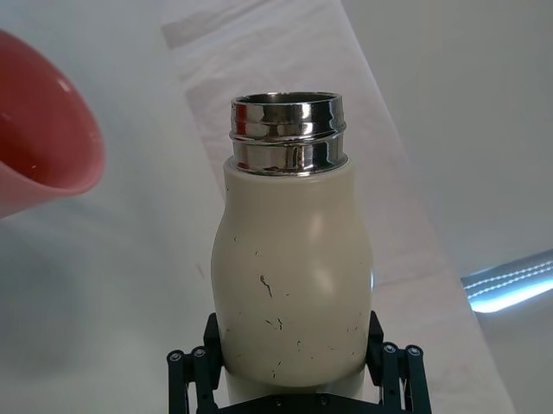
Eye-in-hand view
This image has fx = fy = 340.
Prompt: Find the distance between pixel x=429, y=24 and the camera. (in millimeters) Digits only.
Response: 609

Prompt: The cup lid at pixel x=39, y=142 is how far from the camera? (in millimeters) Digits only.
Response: 161

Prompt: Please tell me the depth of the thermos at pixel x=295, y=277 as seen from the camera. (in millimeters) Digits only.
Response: 122

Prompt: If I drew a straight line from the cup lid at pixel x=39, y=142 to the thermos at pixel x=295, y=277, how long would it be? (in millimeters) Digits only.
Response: 138

